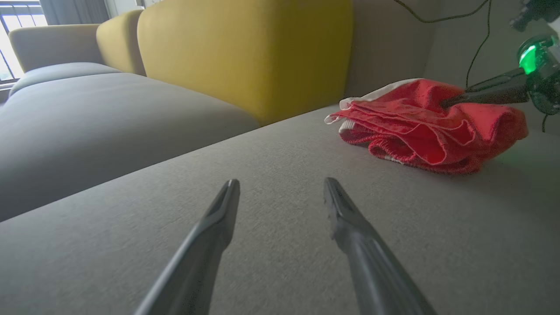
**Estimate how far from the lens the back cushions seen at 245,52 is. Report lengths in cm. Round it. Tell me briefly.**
The camera sees the back cushions seen at 245,52 at a depth of 56 cm.

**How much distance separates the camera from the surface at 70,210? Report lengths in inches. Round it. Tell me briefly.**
From the lens, the surface at 70,210 is about 7 in away.

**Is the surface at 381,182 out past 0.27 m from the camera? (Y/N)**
N

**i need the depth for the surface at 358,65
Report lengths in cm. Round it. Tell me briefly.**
The distance from the camera to the surface at 358,65 is 67 cm.

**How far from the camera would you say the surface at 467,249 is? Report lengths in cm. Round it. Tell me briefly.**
In this image, the depth of the surface at 467,249 is roughly 14 cm.

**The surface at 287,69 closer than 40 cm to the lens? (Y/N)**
N

